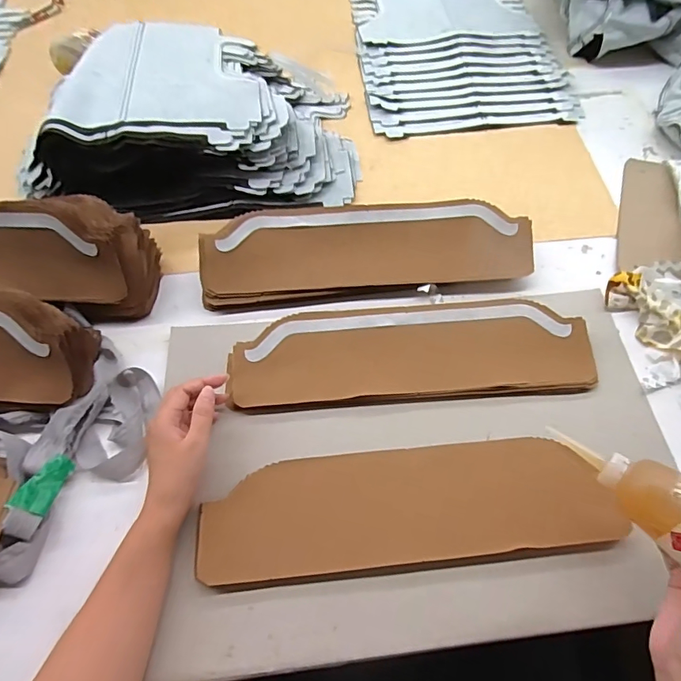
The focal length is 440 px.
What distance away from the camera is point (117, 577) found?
15.64 inches

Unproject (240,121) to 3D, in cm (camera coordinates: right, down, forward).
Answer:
(-13.3, -30.2, 62.9)

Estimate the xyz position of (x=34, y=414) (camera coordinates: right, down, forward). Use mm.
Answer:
(-325, 79, 514)

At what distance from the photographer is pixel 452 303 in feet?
1.79

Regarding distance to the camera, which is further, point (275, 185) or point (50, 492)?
point (275, 185)

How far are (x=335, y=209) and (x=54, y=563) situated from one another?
488 millimetres

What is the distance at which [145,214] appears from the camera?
0.64 meters

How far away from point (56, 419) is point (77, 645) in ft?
0.72

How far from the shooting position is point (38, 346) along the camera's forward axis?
0.48 meters

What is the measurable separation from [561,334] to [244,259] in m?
0.40

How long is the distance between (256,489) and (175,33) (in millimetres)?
713

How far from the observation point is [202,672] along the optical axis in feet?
1.27

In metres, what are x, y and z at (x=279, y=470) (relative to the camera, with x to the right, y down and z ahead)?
(-0.060, 0.133, 0.463)

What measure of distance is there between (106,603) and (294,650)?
162 mm

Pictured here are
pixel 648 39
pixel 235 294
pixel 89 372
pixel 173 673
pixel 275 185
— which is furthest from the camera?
pixel 648 39

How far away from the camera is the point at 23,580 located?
43.8 cm

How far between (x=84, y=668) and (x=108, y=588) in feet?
0.18

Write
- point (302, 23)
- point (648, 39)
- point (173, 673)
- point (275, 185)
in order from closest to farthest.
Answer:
point (173, 673)
point (275, 185)
point (648, 39)
point (302, 23)

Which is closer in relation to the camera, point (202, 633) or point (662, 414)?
point (202, 633)

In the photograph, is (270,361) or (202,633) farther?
(270,361)

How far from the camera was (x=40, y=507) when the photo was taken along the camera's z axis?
17.73 inches

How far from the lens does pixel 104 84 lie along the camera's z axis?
2.203 ft

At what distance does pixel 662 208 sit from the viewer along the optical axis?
59.8cm
